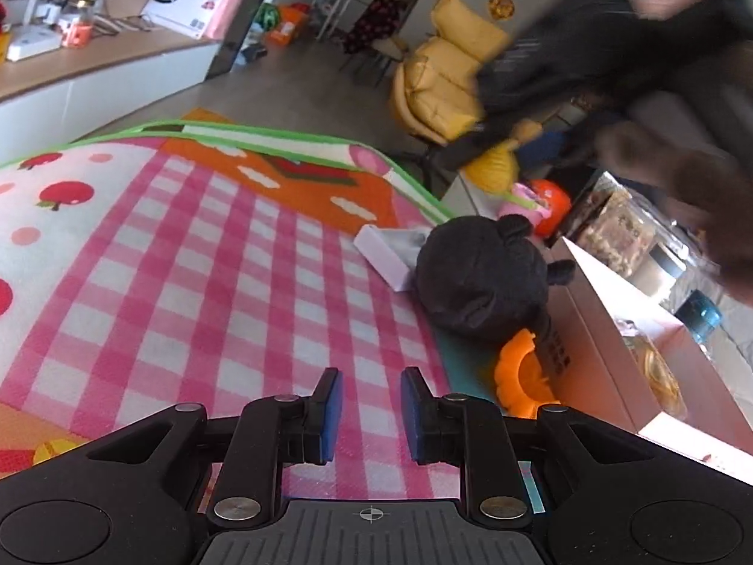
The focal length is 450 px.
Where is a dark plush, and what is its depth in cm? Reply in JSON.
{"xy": [483, 282], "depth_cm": 24.1}
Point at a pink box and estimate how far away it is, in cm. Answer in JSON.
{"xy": [601, 380], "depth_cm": 22.9}
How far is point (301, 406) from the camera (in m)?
0.10
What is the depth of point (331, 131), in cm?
230.5
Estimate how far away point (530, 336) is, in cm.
23.5
